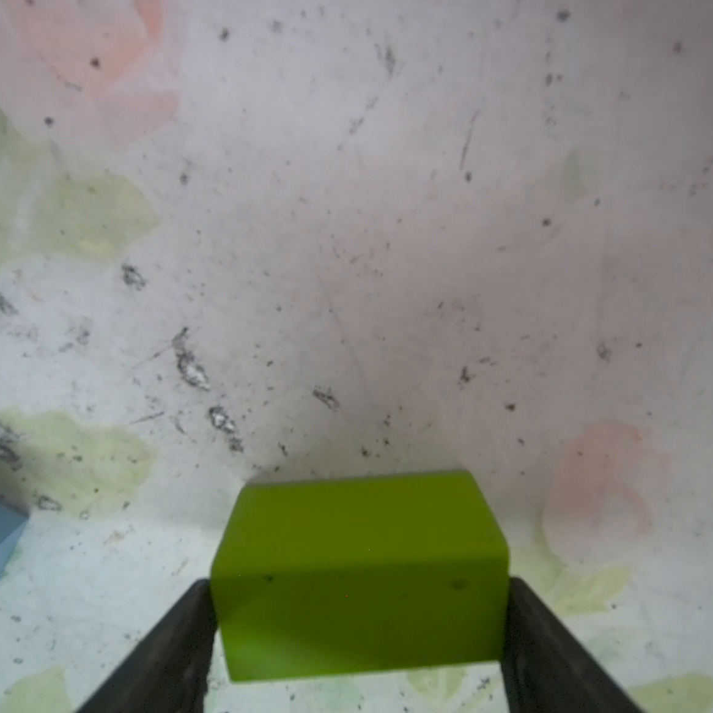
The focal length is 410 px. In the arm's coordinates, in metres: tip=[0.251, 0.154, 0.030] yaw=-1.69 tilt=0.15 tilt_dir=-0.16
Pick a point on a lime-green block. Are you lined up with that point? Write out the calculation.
Lime-green block: at (358, 573)
Where the gripper would land: (352, 604)
Offset right in the image ~ 0.001 m
Offset up in the image ~ 0.015 m
Image right, in the arm's axes = (cos(yaw), sin(yaw)) = (cos(-1.69), sin(-1.69)) = (-0.119, -0.993)
Image up, in the arm's axes = (-sin(yaw), cos(yaw)) = (0.993, -0.119)
Move = offset right * image right + offset up * image up = 0.001 * (-0.119, -0.993) + 0.015 * (0.993, -0.119) = (0.015, -0.003) m
Target = tip + move = (0.251, 0.154) + (0.015, -0.003) = (0.266, 0.151) m
Length of the move = sqrt(0.015**2 + (-0.003)**2) = 0.015 m
Lined up (within 0.02 m)? 0.015 < 0.02, so yes
